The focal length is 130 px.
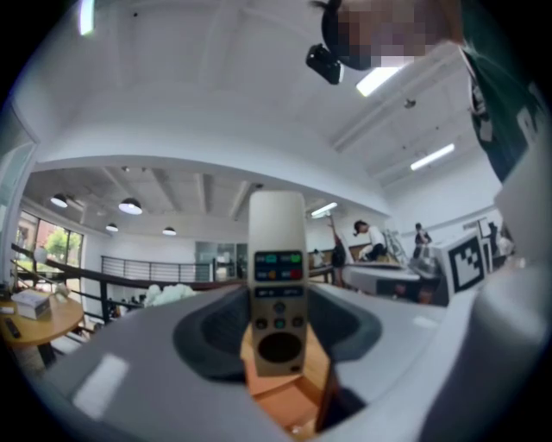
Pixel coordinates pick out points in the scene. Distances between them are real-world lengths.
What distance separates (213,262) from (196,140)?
206.59 inches

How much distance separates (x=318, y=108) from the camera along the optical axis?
194.9cm

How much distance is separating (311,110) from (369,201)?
2354 millimetres

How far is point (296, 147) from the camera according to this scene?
6.296 feet

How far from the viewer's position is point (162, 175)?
293.9cm

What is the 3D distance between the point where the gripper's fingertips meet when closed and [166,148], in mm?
1676

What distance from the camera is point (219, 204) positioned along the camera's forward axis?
16.892 feet

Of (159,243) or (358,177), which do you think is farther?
(159,243)

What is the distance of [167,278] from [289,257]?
6.78 meters

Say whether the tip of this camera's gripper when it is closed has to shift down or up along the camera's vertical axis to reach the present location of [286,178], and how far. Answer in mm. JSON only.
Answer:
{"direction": "up", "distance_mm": 611}

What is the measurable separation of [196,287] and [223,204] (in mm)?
4770

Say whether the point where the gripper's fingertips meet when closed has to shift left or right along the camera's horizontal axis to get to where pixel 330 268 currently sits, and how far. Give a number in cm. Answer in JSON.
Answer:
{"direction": "right", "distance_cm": 71.2}

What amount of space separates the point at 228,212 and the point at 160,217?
3180mm

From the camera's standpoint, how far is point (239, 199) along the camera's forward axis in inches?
184.79

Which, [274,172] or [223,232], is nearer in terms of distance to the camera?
[274,172]

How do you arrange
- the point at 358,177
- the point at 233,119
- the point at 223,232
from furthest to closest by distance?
1. the point at 223,232
2. the point at 358,177
3. the point at 233,119

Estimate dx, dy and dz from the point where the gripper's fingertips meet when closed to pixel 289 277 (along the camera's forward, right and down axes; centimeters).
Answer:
(-1.5, 0.1, -1.0)

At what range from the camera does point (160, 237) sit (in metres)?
4.59

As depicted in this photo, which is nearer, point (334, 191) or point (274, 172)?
point (274, 172)

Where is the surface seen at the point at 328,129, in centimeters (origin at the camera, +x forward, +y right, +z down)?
(239.0, 110.8, -200.4)

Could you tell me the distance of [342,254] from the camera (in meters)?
1.32

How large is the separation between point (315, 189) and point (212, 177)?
3.14 m

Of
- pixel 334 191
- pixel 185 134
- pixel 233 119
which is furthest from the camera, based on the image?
pixel 334 191

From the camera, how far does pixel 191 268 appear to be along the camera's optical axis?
16.576 ft

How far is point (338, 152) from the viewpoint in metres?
2.61

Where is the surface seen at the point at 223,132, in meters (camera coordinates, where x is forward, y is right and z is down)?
(1.367, -0.667, -1.111)

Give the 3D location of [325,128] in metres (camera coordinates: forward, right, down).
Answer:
(2.361, 1.040, -2.020)
